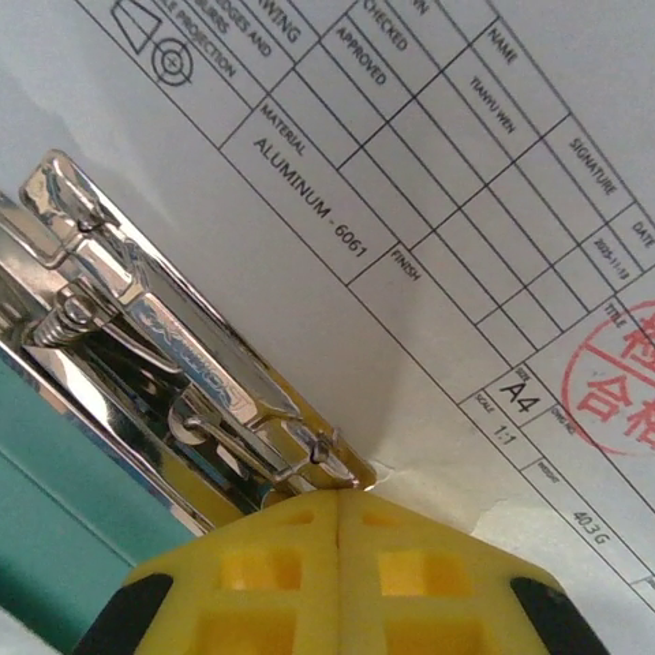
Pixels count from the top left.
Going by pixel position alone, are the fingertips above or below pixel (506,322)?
below
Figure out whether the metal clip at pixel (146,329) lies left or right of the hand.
left
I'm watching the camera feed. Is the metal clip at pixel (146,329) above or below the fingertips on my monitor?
above
